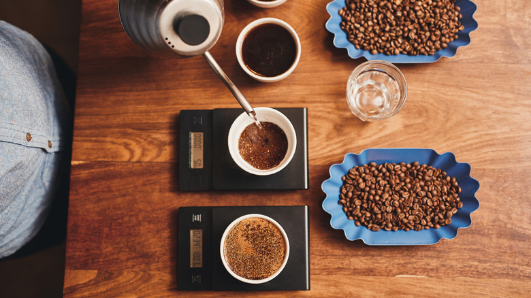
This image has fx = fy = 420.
(1) Work out how far the digital kitchen scale at <210, 239> is from the camera's viewpoint. (in centimeters)
Solution: Somewhere near 59.1 cm.
(2) Please tell me whether the clear drinking glass at <376, 90> or the white ceramic cup at <223, 245> is farther from the camera.
Solution: I'd go with the clear drinking glass.
(3) Compute the depth of the blue ceramic plate at <401, 234> in camera coordinates. (in centimeters)
Solution: It's about 58.4 cm away.
(4) How far is it from the white ceramic cup at <223, 245> over to the digital kitchen scale at <210, 239>, in centimeters?
Solution: Looks like 5.0 cm.
(5) Is the separation between pixel <315, 230> and the camera under 100 cm? Write 1 for yes and 0 for no.
Solution: 1
(6) Compute the depth of pixel <90, 88> in camera coordinates. (in centimeters)
Solution: It's 62.3 cm away.
(7) Depth of pixel <474, 50> from the viewer, in centimeters?
Solution: Roughly 61.7 cm from the viewpoint.
(8) Camera distance of pixel <39, 184>, in centimeters?
Solution: Somewhere near 62.6 cm.
